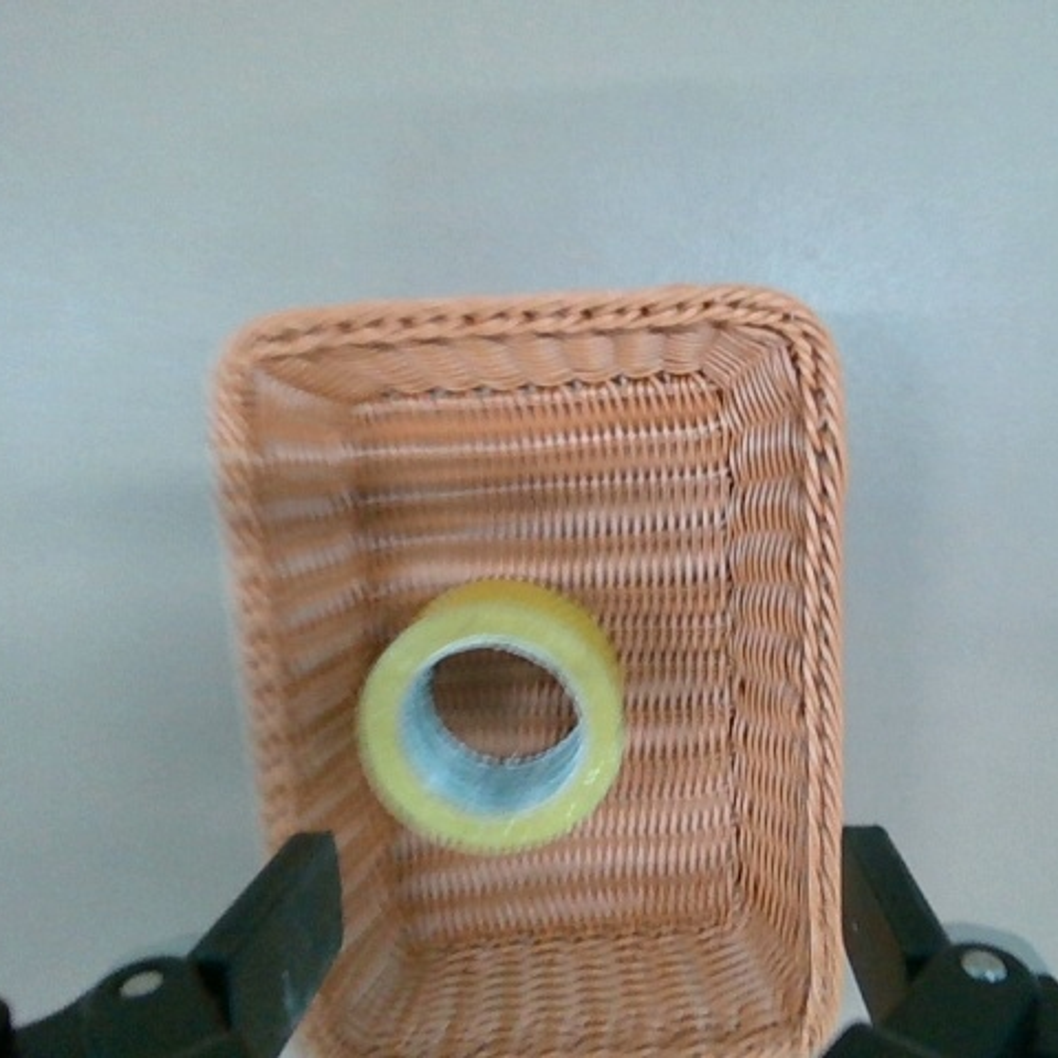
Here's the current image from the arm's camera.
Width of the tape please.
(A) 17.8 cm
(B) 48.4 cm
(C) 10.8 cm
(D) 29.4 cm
C

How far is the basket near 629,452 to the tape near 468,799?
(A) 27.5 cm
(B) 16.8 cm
B

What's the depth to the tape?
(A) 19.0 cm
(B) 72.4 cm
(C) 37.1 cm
C

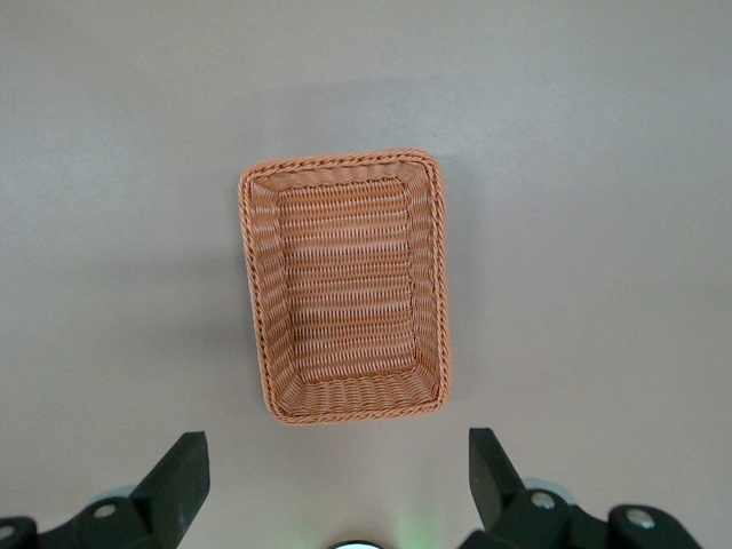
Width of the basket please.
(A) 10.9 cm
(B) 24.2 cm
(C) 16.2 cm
B

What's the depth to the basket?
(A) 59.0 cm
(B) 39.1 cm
A

